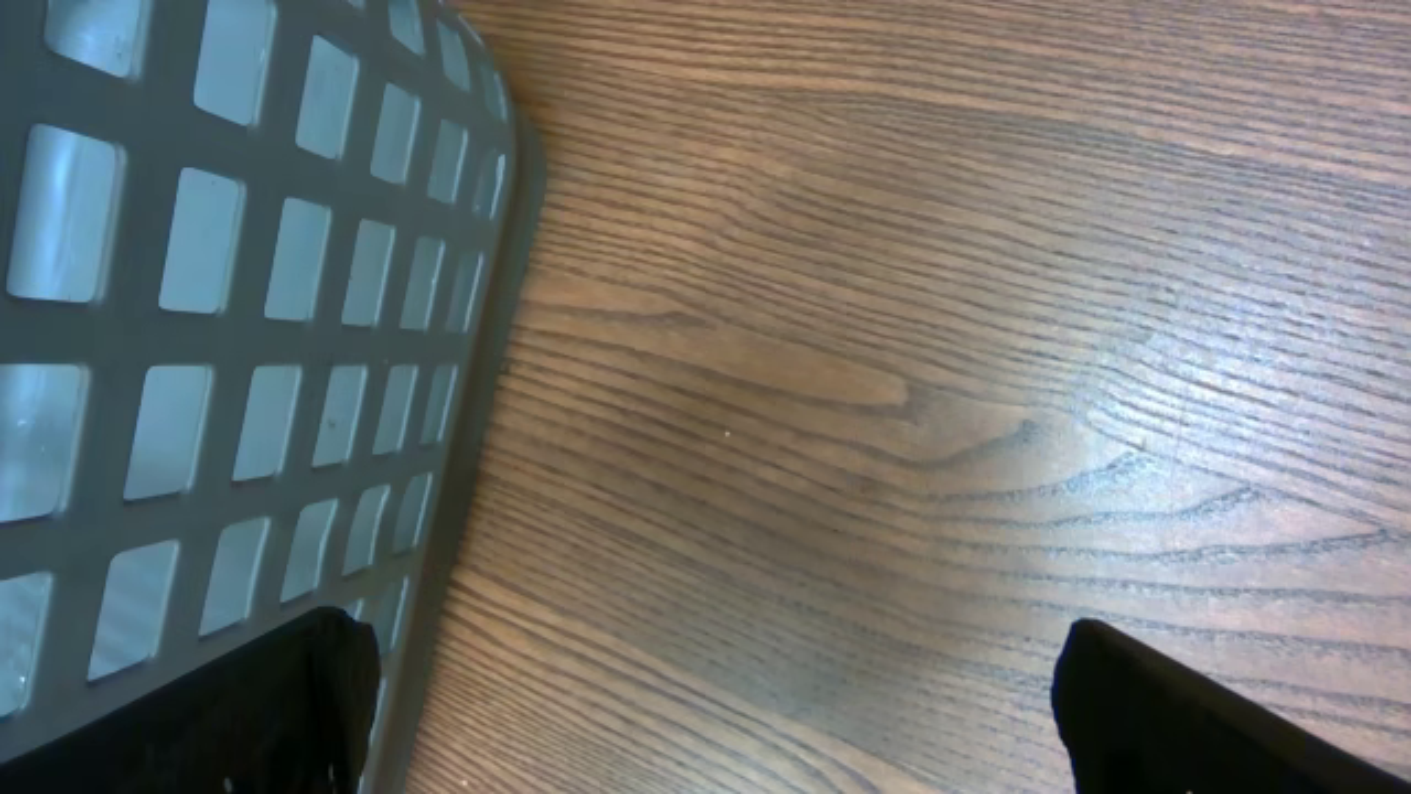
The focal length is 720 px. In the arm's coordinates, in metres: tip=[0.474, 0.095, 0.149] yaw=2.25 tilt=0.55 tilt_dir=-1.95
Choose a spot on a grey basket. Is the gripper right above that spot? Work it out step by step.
Grey basket: at (272, 157)
Going straight down, the gripper lands at: (835, 507)
Error right in the image ≈ -0.094 m
Error up in the image ≈ 0.081 m
Image right, in the arm's axes = (cos(yaw), sin(yaw)) = (cos(2.25), sin(2.25)) = (-0.628, 0.778)
Image up, in the arm's axes = (-sin(yaw), cos(yaw)) = (-0.778, -0.628)
Move = error right × image right + error up × image up = -0.094 × (-0.628, 0.778) + 0.081 × (-0.778, -0.628) = (-0.004, -0.124) m
Target = tip + move = (0.474, 0.095) + (-0.004, -0.124) = (0.470, -0.029) m
Distance to move = √((-0.004)² + (-0.124)²) = 0.124 m
Lined up (within 0.02 m)? 0.124 ≥ 0.02, so no
